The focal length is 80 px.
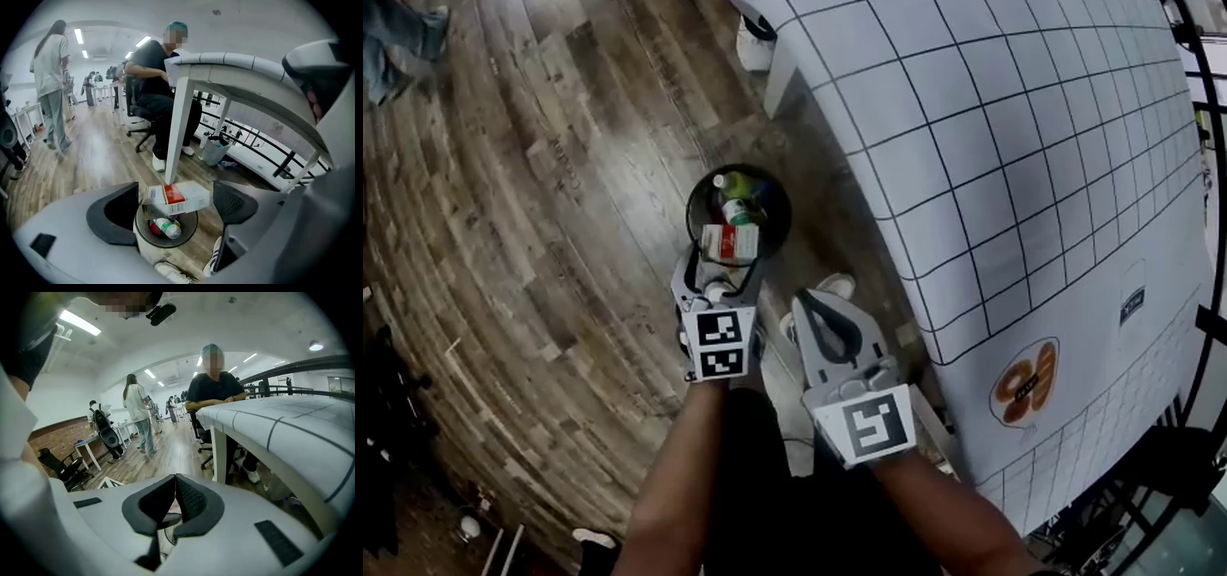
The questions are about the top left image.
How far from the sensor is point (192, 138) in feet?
4.196

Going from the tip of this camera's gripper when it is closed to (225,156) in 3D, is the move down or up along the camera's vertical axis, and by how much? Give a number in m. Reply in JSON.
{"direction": "down", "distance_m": 0.139}

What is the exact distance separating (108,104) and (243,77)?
4152mm

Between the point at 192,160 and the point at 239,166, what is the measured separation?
1.985 feet

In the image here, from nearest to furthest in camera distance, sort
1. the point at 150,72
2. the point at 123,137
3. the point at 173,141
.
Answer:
1. the point at 173,141
2. the point at 150,72
3. the point at 123,137

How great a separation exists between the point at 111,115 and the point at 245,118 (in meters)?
2.525

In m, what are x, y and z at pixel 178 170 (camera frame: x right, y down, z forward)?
(0.006, 0.270, 0.736)

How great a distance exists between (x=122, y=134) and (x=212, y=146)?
1174 millimetres

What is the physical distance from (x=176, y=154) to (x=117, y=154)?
2.311 ft

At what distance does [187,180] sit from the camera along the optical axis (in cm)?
67.0

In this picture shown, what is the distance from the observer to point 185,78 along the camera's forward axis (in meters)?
0.243

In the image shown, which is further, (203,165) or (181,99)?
(203,165)

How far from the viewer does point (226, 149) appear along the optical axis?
761 millimetres

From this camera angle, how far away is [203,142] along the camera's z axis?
105.8 centimetres

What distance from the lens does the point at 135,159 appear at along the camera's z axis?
29.59 inches

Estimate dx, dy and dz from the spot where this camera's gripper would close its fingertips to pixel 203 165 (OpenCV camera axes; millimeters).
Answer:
(266, 201, 731)

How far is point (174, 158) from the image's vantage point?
430 mm

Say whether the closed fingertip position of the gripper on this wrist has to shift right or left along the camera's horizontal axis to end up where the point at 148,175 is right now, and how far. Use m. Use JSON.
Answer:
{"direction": "left", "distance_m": 0.249}

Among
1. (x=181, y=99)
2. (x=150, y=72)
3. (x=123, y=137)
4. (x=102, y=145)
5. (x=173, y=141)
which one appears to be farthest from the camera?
(x=123, y=137)

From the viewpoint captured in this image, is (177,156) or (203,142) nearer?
(177,156)

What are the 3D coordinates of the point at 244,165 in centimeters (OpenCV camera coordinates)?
(78.6, 28.5, 81.7)

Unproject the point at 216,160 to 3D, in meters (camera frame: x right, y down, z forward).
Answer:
(0.399, 0.200, 0.818)

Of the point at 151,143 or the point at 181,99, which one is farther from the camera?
the point at 151,143

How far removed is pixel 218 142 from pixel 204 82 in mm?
736

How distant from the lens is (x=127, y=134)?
104.0 centimetres

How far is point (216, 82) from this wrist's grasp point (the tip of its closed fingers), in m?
0.252

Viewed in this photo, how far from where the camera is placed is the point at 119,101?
1096 millimetres
